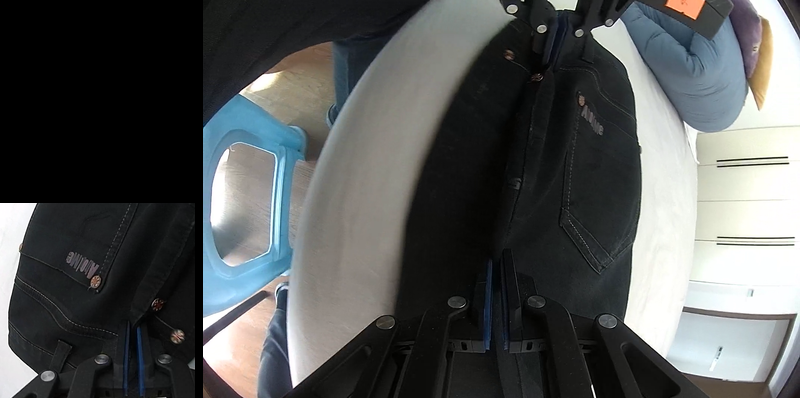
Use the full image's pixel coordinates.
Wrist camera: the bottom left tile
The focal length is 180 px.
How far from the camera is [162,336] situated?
119 mm

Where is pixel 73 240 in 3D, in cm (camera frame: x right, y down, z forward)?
(-2.2, -5.0, 14.7)

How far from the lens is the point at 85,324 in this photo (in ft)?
0.478

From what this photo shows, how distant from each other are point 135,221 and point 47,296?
0.101 m

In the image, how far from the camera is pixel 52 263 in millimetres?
157

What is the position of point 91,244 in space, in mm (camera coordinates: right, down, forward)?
(-6, -44, 140)

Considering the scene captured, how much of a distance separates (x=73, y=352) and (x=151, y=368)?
92 millimetres

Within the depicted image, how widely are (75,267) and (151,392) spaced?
4.36 inches

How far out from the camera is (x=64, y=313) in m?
0.154

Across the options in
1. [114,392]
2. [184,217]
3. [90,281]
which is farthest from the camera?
[90,281]

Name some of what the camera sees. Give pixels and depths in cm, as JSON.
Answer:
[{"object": "black pants", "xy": [103, 209], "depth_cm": 13.5}]

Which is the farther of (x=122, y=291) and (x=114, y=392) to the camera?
(x=122, y=291)

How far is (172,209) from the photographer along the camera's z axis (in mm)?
105

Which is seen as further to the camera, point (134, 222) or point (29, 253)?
point (29, 253)

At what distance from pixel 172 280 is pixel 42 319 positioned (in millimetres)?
122

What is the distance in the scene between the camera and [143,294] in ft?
0.392

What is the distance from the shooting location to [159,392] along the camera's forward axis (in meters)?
0.068

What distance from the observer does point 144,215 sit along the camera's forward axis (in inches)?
4.54
